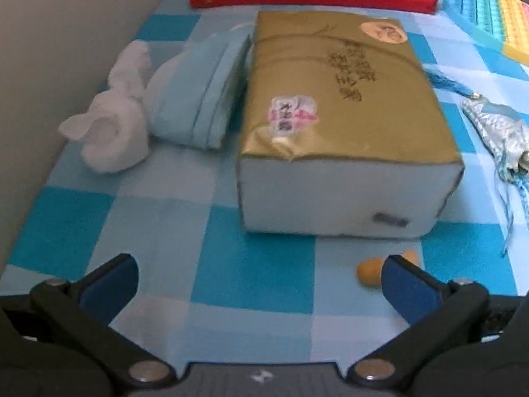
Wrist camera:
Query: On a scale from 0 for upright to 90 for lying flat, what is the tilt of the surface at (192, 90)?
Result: ~70 deg
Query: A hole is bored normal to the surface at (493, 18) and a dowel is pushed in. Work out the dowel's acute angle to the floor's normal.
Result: ~1 deg
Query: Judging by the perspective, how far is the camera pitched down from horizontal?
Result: ~53 deg
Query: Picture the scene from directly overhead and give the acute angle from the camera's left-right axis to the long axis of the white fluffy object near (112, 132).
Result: ~84 deg
